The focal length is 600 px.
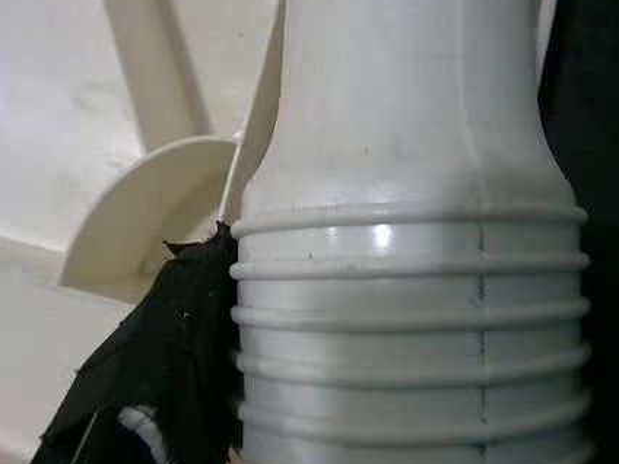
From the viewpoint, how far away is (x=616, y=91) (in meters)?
0.131

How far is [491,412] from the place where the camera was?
6.6 centimetres

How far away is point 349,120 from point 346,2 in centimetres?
1.7

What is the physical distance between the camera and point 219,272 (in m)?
0.083

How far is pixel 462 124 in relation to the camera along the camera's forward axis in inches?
2.81

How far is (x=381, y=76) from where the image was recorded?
7.4cm

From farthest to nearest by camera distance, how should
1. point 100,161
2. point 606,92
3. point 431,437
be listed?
point 100,161
point 606,92
point 431,437

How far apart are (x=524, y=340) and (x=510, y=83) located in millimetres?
34

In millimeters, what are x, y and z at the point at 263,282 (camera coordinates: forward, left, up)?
(76, 6, -6)

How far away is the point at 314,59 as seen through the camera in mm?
80

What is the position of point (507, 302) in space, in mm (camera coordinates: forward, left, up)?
(67, -22, -8)

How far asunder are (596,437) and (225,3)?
138 mm

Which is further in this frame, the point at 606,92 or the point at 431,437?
the point at 606,92

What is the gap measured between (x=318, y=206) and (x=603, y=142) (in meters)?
0.092

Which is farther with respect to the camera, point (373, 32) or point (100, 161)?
point (100, 161)

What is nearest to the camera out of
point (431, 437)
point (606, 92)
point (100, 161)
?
point (431, 437)

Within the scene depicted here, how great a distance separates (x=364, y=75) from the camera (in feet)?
0.244

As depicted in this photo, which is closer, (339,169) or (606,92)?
(339,169)

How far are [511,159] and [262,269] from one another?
0.034m

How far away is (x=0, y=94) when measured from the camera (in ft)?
0.555

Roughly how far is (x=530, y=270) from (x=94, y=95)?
0.437ft

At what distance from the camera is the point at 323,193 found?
72 millimetres

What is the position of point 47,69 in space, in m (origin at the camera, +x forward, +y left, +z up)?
(0.165, 0.072, 0.045)
